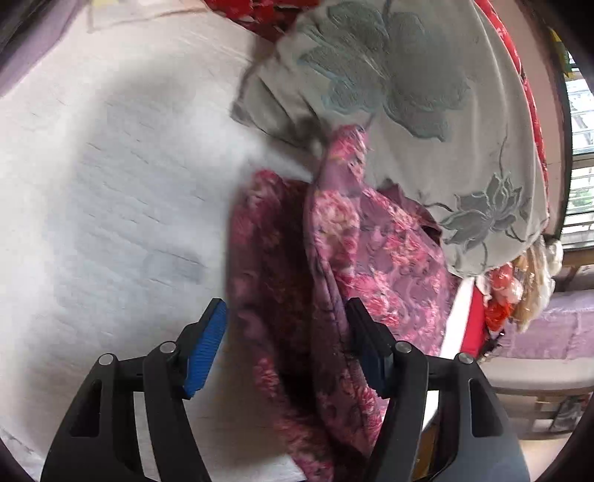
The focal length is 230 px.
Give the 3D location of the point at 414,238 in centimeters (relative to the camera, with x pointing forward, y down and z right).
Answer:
(23.3, -0.5, 14.4)

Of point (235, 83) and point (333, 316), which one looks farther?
point (235, 83)

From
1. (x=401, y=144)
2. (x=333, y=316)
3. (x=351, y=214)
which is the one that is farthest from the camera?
(x=401, y=144)

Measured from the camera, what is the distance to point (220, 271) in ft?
0.55

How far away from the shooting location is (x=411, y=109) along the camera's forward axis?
0.14 m

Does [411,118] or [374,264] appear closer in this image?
[411,118]

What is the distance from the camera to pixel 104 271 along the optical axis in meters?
0.12

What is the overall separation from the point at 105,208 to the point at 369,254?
22.6 centimetres

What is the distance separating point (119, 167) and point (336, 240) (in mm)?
163

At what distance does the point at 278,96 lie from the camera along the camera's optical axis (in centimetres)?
16.1

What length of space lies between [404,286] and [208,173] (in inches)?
9.13

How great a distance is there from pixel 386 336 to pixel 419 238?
20.1cm

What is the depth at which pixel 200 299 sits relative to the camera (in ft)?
0.52

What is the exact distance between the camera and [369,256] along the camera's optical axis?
20.6cm

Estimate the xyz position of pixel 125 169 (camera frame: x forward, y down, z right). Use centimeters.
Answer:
(13.1, -5.5, -12.1)

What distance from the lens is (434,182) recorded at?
19.9 cm

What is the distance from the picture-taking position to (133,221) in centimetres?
13.4
